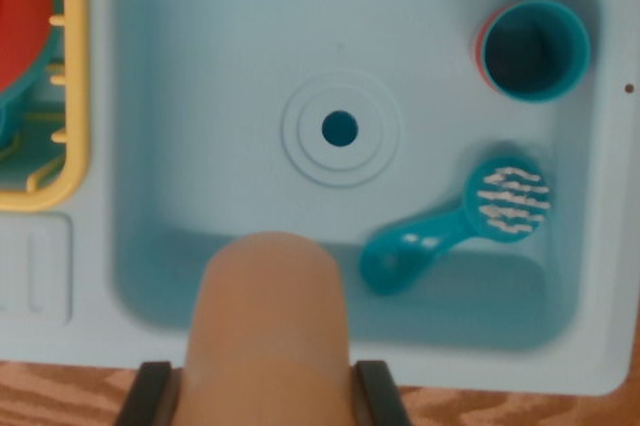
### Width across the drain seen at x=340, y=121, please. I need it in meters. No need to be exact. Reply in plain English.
Measured across, the drain seen at x=340, y=121 comes to 0.06 m.

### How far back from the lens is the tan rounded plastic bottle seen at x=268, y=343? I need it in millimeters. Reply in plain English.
From where the picture was taken, the tan rounded plastic bottle seen at x=268, y=343 is about 123 mm away.

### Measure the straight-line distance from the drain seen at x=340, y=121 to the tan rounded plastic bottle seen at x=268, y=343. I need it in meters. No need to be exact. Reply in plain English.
The straight-line distance between the drain seen at x=340, y=121 and the tan rounded plastic bottle seen at x=268, y=343 is 0.29 m.

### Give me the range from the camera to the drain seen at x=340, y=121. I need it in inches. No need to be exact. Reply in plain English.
From the lens, the drain seen at x=340, y=121 is about 16 in away.

